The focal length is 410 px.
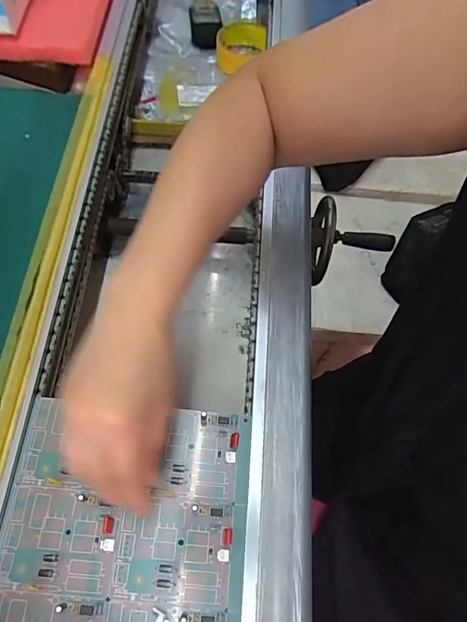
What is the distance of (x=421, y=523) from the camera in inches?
9.08

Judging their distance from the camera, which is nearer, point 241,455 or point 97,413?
point 97,413

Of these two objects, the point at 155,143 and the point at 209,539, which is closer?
the point at 209,539

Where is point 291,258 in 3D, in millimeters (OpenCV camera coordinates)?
(54, -42, 421)

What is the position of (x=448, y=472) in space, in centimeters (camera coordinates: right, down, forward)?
(11.6, 9.0, 21.5)

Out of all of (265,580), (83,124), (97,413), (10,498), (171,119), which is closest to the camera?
(97,413)

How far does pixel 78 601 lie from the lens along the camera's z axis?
0.244 m

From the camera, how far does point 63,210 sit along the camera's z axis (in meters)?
0.428

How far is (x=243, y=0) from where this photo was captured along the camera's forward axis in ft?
2.494

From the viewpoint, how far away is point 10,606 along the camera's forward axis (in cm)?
24.0

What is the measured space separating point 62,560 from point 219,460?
0.136 metres

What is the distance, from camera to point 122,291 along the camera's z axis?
27.6 cm

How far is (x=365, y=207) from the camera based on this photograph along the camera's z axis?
75.7 cm

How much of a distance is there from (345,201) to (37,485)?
64.1 cm

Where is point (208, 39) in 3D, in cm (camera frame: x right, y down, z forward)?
(-4.2, -38.5, 71.7)

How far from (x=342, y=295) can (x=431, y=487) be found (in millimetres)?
468

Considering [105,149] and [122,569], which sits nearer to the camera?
[122,569]

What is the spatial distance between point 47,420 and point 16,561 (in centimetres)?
10.8

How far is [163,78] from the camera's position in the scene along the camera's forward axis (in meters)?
0.675

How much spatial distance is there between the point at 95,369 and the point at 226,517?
149 millimetres

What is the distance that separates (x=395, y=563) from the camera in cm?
25.2

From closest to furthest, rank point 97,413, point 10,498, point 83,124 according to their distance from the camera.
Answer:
point 97,413
point 10,498
point 83,124

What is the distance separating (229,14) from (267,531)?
0.769 m
